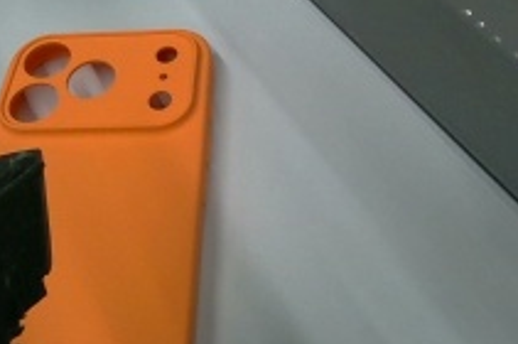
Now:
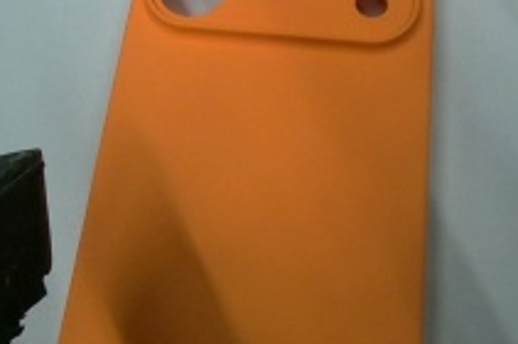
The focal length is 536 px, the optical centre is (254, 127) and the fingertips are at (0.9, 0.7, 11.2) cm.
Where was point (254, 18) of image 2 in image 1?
[76, 118]
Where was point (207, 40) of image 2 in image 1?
[42, 137]
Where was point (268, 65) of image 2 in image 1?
[86, 149]
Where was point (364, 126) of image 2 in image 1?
[152, 184]
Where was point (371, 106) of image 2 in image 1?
[158, 170]
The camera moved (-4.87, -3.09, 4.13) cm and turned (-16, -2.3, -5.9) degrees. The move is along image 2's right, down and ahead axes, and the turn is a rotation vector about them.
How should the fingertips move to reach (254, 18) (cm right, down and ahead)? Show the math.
Match in image 1: (76, 118)
Lens distortion: small
With the camera's turn undone = (76, 118) rotated by (16, 2.3, 5.9) degrees = (101, -53)
Parallax in x = 101 − 254 = -153 px
Pixels from centre = 101 − 254 = -153 px
Depth = (focal length × move right − pixels from centre × move ahead) ÷ parallax = (536 × (-4.87) − (-153) × 4.13) ÷ (-153) = (-2610.32 − (-631.89)) ÷ (-153) = -1978.43 ÷ (-153) = 12.9 cm
Right of the camera = (x − centre x) × depth ÷ focal length = (254 − 254) × 12.9 ÷ 536 = 0.0 cm
Down from the camera = (y − centre y) × depth ÷ focal length = (18 − 127) × 12.9 ÷ 536 = -2.6 cm
Offset = (right, down, depth) − fingertips = (0.0, -2.6, 12.9) − (0.9, 0.7, 11.2) = (-0.9, -3.3, 1.7) cm
Between the fingers? no
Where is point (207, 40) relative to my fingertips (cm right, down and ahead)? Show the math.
Match in image 1: (42, 137)
Lens distortion: small
With the camera's turn undone = (42, 137) rotated by (16, 2.3, 5.9) degrees = (67, -36)
Parallax in x = 67 − 207 = -140 px
Pixels from centre = 67 − 254 = -187 px
Depth = (focal length × move right − pixels from centre × move ahead) ÷ parallax = (536 × (-4.87) − (-187) × 4.13) ÷ (-140) = (-2610.32 − (-772.31)) ÷ (-140) = -1838.01 ÷ (-140) = 13.1 cm
Right of the camera = (x − centre x) × depth ÷ focal length = (207 − 254) × 13.1 ÷ 536 = -1.1 cm
Down from the camera = (y − centre y) × depth ÷ focal length = (40 − 127) × 13.1 ÷ 536 = -2.1 cm
Offset = (right, down, depth) − fingertips = (-1.1, -2.1, 13.1) − (0.9, 0.7, 11.2) = (-2.0, -2.8, 1.9) cm
Between the fingers? no
